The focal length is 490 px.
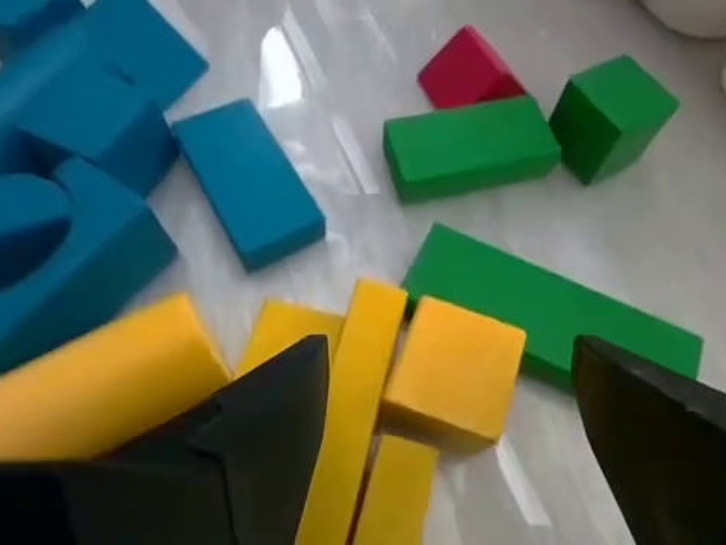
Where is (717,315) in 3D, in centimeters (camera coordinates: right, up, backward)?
(12.2, -1.5, -15.8)

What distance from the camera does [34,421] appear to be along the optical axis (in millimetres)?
118

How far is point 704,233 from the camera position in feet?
0.569

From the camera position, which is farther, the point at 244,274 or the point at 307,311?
the point at 244,274

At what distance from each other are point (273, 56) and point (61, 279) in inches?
5.13

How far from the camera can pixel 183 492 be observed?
0.050 m

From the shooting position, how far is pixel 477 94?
0.188 meters

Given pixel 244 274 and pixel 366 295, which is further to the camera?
pixel 244 274

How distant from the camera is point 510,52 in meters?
0.217

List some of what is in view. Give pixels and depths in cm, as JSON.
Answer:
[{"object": "yellow blocks", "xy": [440, 371], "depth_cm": 12.1}, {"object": "green bar", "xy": [555, 309], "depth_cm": 14.5}]

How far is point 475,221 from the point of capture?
0.176 metres

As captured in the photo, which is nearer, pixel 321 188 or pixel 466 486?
pixel 466 486

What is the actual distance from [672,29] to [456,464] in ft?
0.731

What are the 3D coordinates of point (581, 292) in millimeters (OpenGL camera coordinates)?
(68, -6, -147)

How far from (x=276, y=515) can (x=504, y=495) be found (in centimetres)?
8.4

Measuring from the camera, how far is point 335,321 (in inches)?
5.62

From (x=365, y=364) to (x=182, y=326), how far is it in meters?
0.048

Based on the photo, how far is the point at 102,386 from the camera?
0.122 meters
